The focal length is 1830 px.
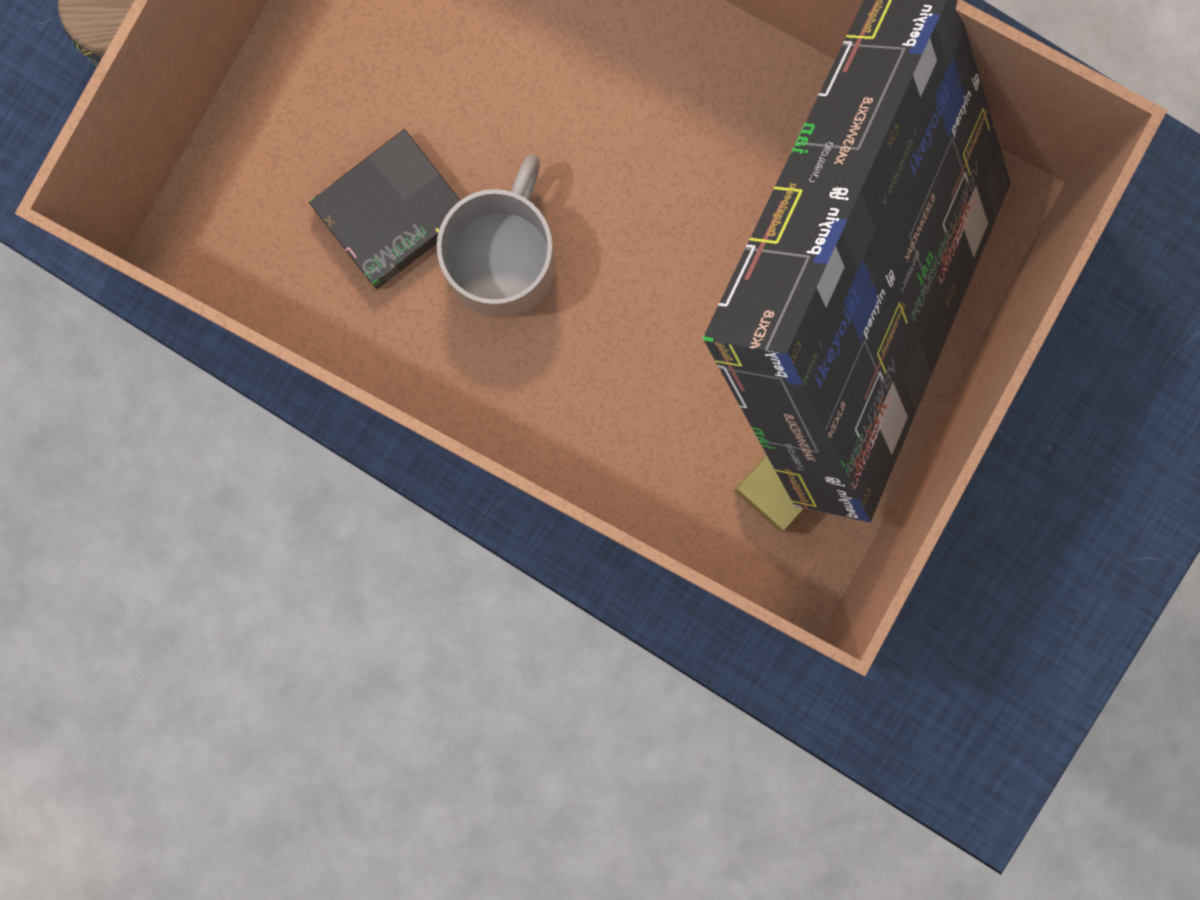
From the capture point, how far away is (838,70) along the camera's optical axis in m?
1.131

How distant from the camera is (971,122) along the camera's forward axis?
120.0 centimetres

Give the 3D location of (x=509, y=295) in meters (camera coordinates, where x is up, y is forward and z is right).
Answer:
(0.114, 1.350, -0.067)

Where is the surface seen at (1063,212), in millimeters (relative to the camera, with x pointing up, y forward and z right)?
(167, 1285, 326)

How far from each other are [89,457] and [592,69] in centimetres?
108.0

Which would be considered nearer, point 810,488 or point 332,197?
point 810,488

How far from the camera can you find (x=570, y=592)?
134.6 cm

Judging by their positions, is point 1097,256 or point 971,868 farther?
point 971,868

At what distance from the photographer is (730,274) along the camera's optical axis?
135.5 cm

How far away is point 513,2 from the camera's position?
1365 millimetres

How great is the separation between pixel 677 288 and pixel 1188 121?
1.124 meters

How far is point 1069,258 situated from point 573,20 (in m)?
0.427

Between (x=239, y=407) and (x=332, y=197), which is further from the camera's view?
(x=239, y=407)

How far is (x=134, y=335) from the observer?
221.2 cm

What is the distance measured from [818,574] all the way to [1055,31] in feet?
3.738

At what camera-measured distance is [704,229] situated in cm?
135.6

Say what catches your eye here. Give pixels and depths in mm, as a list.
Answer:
- mug [498,248]: 1352 mm

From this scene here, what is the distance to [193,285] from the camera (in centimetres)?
135.5
